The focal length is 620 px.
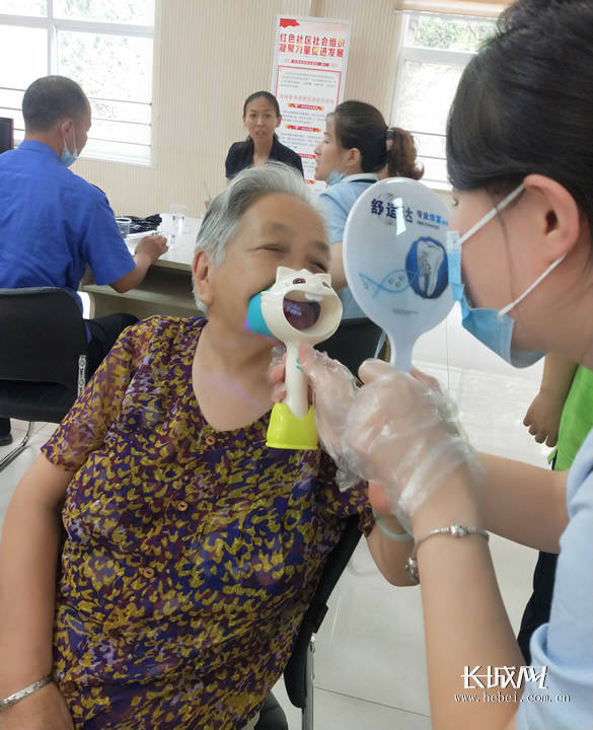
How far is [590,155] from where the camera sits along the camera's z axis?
1.87 feet

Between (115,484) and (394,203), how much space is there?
68cm

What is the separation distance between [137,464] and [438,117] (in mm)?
6498

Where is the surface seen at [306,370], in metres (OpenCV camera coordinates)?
(0.01, 0.01, 0.90)

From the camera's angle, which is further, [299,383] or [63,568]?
[63,568]

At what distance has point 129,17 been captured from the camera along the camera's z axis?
6.72 m

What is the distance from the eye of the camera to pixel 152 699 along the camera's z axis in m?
1.05

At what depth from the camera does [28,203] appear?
87.4 inches

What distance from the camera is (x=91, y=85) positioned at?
7.10 meters

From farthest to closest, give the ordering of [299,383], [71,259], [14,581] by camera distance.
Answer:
1. [71,259]
2. [14,581]
3. [299,383]

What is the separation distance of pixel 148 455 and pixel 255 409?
216mm

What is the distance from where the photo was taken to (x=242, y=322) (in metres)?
1.19

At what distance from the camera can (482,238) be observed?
69cm

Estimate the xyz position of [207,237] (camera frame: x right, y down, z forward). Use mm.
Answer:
(-186, -265, 1288)

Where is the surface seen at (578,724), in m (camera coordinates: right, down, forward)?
(0.24, 0.30, 0.52)

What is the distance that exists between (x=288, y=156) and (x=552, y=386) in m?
3.60

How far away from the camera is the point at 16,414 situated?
212 cm

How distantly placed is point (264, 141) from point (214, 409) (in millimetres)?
3851

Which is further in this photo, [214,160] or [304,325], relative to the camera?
[214,160]

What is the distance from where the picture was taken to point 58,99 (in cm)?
242

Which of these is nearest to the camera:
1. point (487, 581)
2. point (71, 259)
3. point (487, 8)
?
point (487, 581)

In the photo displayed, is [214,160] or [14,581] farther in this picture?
[214,160]

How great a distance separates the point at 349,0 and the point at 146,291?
4598mm
